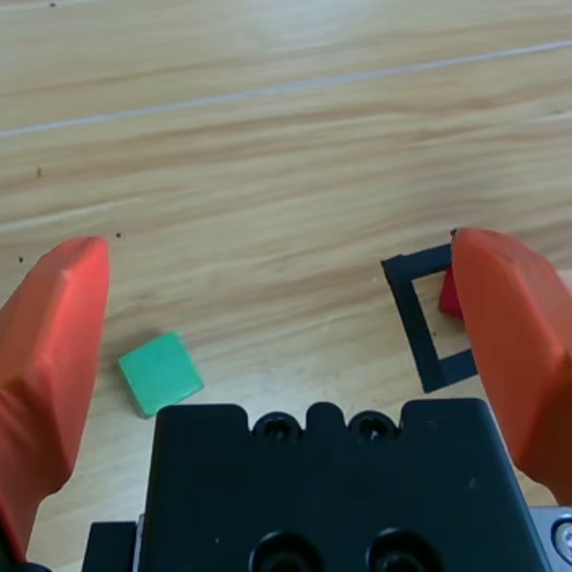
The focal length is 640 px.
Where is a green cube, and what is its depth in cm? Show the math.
Location: (159, 373)
Edge pixels: (129, 389), (191, 358)
Size in pixels = sqrt((191 - 129)**2 + (389 - 358)**2) = 69 px
True size ~ 4.3 cm
Distance from the camera = focal length * true size / size in pixels = 640 * 4.3 / 69 = 39.9 cm
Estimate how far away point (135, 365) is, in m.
0.397
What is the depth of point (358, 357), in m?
0.466
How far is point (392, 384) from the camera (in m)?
0.466
